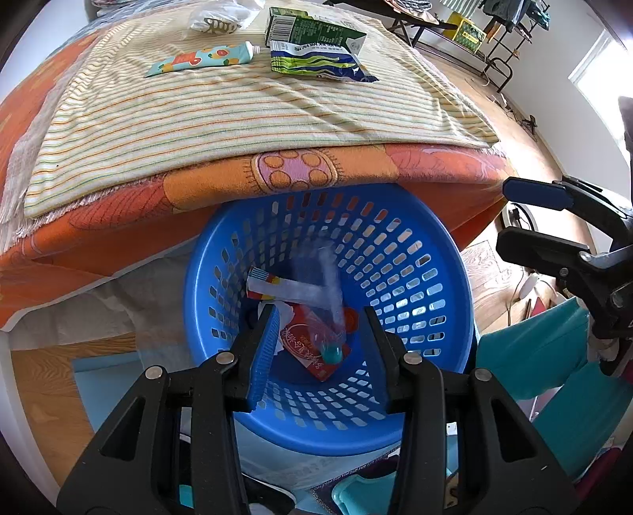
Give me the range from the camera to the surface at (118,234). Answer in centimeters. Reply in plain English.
The camera sees the surface at (118,234) at a depth of 13.5 cm.
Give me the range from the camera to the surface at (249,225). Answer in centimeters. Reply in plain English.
The camera sees the surface at (249,225) at a depth of 22.8 cm.
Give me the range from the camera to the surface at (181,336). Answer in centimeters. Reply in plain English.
The camera sees the surface at (181,336) at a depth of 35.8 cm.
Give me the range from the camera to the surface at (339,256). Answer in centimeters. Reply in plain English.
The camera sees the surface at (339,256) at a depth of 36.7 cm.
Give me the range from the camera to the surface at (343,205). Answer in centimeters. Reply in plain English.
The camera sees the surface at (343,205) at a depth of 27.0 cm.
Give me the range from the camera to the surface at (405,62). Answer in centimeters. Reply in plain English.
The camera sees the surface at (405,62) at a depth of 27.1 cm.
